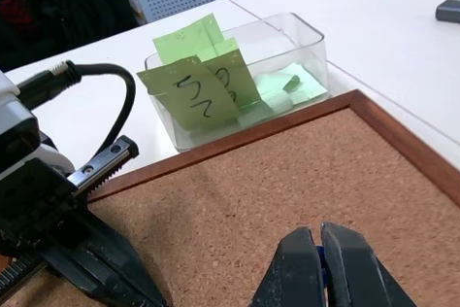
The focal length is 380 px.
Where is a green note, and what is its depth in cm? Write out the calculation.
Position in the image: (184, 86)
Endpoints: (164, 65), (221, 124)
Apparent size = sqrt((221 - 164)**2 + (124 - 65)**2) = 82 px
Actual size ~ 6.6 cm
Depth = focal length * actual size / apparent size = 380 * 6.6 / 82 = 30.6 cm
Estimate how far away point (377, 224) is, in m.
0.21
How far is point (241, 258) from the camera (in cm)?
20.8
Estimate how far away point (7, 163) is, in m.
0.17
